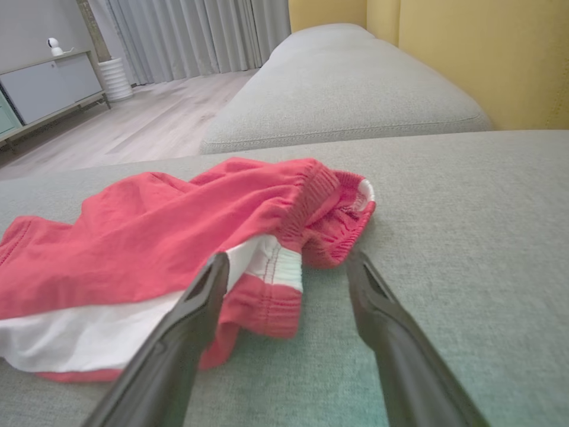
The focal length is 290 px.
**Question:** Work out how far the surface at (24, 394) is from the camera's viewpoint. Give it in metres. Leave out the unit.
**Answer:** 0.140

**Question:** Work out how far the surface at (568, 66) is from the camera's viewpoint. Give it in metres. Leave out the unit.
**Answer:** 0.409

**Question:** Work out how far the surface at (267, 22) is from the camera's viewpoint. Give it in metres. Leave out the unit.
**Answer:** 3.244

